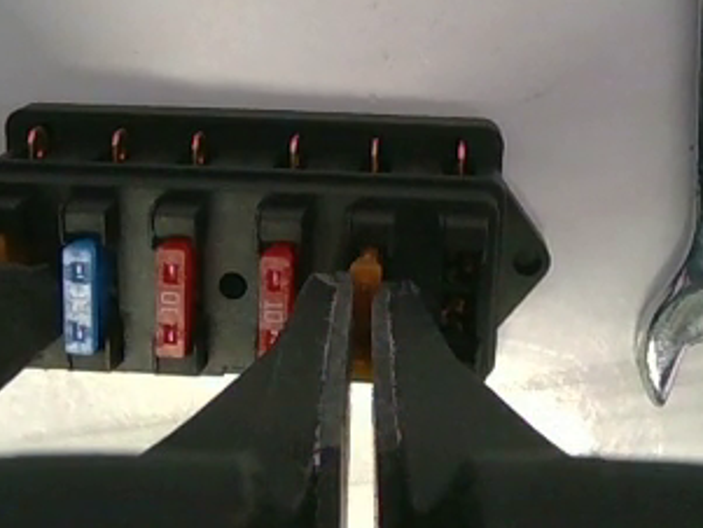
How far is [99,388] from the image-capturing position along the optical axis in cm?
19.9

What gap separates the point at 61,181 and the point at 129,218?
13mm

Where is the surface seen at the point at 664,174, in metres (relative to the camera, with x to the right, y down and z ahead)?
(0.061, -0.018, 0.177)

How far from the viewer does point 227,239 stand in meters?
0.159

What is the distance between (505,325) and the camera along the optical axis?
0.189 meters

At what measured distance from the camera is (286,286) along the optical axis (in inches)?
6.04

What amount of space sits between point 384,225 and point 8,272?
0.060m

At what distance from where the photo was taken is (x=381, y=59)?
173 millimetres

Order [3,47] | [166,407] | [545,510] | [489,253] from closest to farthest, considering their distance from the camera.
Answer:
[545,510] → [489,253] → [3,47] → [166,407]

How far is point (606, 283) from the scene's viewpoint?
185mm

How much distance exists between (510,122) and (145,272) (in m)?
0.074

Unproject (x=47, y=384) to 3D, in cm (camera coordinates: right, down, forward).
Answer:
(-6.5, 2.5, 20.0)

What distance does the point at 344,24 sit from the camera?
17.1cm

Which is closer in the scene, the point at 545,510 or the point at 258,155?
the point at 545,510

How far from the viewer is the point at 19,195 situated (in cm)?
15.8

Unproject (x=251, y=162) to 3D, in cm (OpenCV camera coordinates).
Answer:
(-1.8, -1.9, 16.8)

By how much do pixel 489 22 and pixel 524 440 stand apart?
0.348 ft

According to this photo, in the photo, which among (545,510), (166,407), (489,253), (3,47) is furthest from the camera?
(166,407)

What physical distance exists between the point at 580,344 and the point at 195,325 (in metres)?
0.080

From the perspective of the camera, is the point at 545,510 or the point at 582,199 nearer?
the point at 545,510

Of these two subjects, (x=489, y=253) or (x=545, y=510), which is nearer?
(x=545, y=510)

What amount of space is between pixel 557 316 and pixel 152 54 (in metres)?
0.096

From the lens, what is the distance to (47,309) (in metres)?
0.157
